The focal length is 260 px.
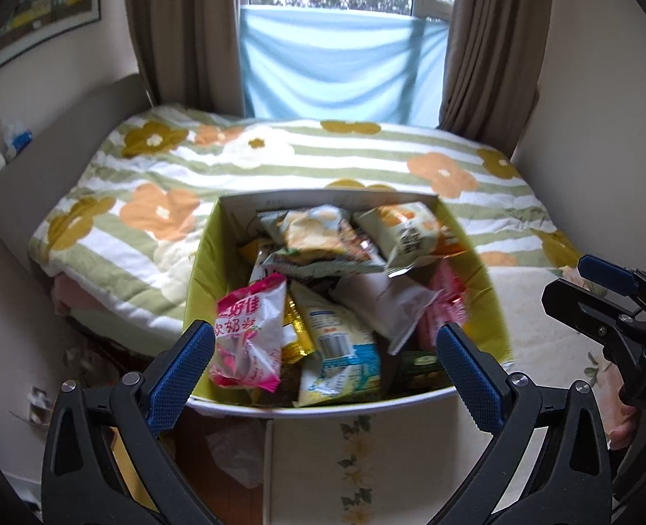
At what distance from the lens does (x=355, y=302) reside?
0.905 feet

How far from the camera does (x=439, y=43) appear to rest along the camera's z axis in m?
0.928

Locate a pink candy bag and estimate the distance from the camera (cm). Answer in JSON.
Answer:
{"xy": [250, 329], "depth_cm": 20.6}

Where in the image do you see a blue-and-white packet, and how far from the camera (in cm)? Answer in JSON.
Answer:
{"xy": [342, 350], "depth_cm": 23.3}

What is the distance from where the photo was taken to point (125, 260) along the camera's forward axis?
52.1 centimetres

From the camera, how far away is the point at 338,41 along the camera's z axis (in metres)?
0.993

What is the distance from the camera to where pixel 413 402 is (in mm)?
180

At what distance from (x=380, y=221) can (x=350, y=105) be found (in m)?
1.286

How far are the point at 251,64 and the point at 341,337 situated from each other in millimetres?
1477

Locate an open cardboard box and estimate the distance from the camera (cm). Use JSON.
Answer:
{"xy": [204, 265], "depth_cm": 26.7}

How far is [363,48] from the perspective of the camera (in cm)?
102.0

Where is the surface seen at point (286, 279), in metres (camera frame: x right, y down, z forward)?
(-0.035, 0.017, 0.256)

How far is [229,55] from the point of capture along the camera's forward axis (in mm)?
941

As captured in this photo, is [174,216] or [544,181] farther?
[544,181]

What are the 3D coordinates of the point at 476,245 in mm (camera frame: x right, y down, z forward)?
(460, -46, 694)

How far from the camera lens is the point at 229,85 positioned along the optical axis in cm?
110.3

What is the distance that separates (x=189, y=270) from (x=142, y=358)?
24.35 inches

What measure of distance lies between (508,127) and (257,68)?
1432mm

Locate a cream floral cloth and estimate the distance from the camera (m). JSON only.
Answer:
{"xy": [412, 457], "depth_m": 0.242}

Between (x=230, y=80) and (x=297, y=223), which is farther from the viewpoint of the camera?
(x=230, y=80)

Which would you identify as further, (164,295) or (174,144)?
(174,144)

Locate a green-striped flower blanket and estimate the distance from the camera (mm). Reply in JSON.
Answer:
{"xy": [327, 158], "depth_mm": 920}

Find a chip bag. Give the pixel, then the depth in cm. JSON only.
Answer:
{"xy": [314, 235], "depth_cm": 26.3}
